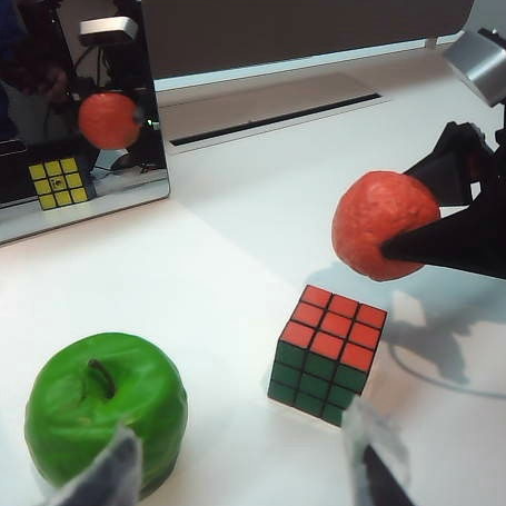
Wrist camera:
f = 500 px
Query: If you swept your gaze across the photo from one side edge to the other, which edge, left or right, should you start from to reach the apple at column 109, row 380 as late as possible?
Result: Right.
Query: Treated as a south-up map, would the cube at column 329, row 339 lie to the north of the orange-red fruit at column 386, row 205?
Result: Yes.
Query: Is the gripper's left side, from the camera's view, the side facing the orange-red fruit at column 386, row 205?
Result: No.
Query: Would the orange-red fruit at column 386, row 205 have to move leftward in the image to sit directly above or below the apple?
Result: Yes.
